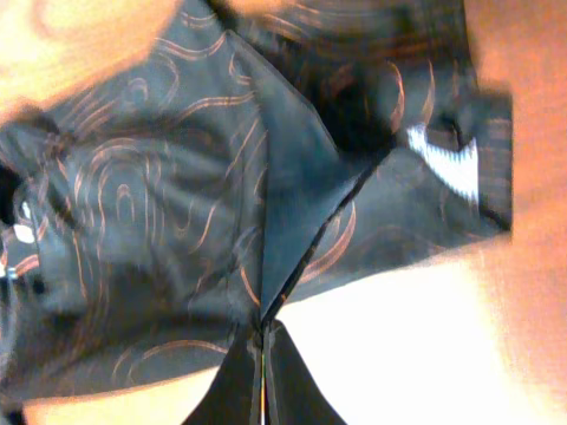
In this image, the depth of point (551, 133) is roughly 19.9 cm.
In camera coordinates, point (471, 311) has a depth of 22.9 cm.
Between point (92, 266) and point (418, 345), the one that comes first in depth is point (418, 345).
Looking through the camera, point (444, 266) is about 22.9 cm away.
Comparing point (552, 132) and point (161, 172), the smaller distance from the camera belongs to point (552, 132).
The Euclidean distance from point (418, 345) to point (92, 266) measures 26.1 cm.
